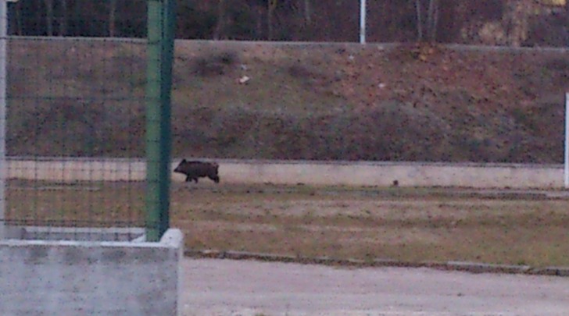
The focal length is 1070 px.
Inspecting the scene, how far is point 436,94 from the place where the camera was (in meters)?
37.8

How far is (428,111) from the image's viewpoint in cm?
3694

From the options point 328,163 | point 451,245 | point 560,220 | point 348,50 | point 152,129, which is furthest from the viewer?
point 348,50

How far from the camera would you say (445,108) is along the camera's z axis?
37.2 meters

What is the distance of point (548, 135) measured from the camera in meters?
36.3

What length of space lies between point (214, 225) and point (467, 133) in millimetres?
18239

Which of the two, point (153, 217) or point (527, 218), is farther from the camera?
point (527, 218)

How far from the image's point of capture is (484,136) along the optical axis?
3591 cm

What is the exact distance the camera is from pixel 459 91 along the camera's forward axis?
125ft

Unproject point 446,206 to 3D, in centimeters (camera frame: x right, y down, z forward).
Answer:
(378, 113, 2489)

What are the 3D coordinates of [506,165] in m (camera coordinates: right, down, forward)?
(6.71, 0.24, 32.19)

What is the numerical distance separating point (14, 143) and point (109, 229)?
13624mm

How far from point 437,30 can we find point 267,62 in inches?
291

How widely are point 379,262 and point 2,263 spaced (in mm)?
7348

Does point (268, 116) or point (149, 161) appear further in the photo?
point (268, 116)

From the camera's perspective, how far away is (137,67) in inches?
398

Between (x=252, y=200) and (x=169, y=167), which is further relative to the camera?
(x=252, y=200)

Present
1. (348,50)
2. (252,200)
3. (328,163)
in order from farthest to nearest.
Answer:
(348,50) > (328,163) > (252,200)

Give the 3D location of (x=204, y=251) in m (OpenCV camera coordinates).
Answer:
(-1.13, 1.33, 15.07)

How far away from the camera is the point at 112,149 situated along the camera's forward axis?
15.7 m

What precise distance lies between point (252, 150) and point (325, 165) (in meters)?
3.35

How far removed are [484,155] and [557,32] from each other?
30.4ft

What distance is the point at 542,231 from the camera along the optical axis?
19422mm
